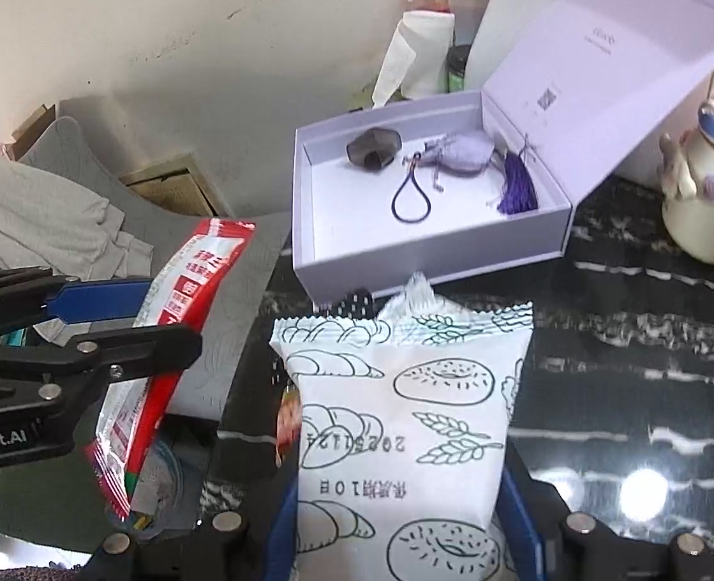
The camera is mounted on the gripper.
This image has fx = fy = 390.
- What is the distance between the camera and point x=344, y=363? (in cm)
- about 11.0 centimeters
- Point x=369, y=290 or point x=607, y=541, farther from camera?
- point x=369, y=290
- How much further from the lens than point x=652, y=327 is point x=472, y=201? (in cm)
- about 12.2 centimeters
- Quick one: depth of point x=251, y=191? (in cm)
- about 91.7 centimeters
- Point x=254, y=440: more than 16 centimeters from the lens or not?
- yes
- If you stretched a string from point x=251, y=191 straight to point x=254, y=440, how long would it be? (in cm)
- about 75.7 centimeters
